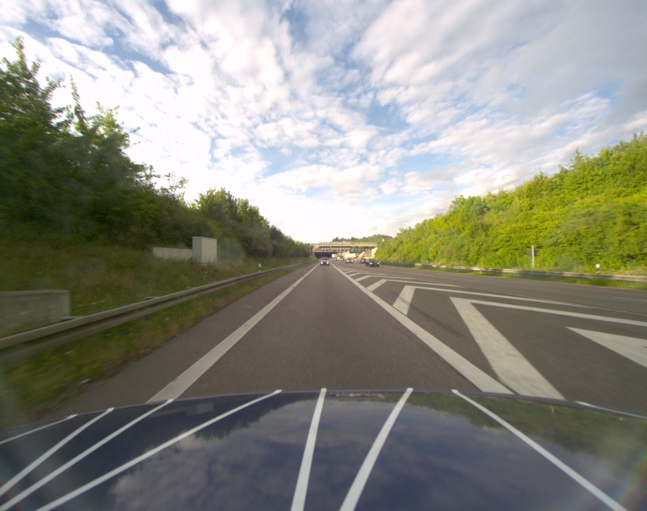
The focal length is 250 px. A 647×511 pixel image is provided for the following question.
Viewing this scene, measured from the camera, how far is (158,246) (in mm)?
16828

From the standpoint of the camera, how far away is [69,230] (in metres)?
10.5

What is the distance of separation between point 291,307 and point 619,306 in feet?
36.3

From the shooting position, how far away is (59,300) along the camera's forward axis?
5.40 m

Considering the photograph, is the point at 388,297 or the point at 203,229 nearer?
the point at 388,297

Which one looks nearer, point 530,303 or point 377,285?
point 530,303

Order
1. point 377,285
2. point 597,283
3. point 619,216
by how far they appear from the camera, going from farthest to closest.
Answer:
1. point 619,216
2. point 597,283
3. point 377,285

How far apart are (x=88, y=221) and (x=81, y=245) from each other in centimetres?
138

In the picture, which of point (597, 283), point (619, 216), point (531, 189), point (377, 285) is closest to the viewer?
point (377, 285)

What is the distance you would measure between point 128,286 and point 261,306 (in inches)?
187

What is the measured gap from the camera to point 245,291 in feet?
42.9

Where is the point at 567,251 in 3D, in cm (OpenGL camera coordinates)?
(2297, 32, -2389)

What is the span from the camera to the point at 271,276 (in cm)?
2075

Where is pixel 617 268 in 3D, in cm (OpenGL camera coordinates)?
(2302, -107, -1985)

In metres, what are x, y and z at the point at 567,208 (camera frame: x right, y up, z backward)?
(26.22, 4.96, -27.46)

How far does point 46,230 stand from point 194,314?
8002 mm

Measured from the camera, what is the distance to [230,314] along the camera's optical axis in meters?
7.91

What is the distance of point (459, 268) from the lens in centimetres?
3001

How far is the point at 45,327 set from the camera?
504cm

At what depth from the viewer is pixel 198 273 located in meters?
14.7

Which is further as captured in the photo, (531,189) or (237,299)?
(531,189)

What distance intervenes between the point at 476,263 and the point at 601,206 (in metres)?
13.0

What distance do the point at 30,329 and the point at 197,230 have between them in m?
16.4
